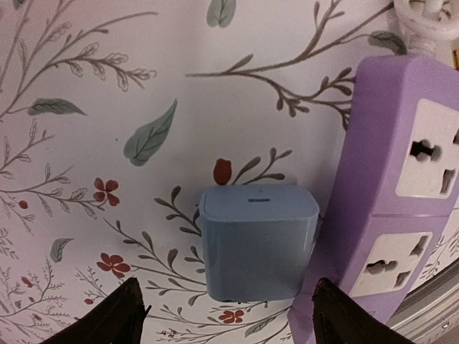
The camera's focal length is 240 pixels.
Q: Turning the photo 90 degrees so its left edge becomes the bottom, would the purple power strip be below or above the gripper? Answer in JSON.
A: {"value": "above"}
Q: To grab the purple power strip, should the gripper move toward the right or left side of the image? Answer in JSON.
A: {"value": "right"}
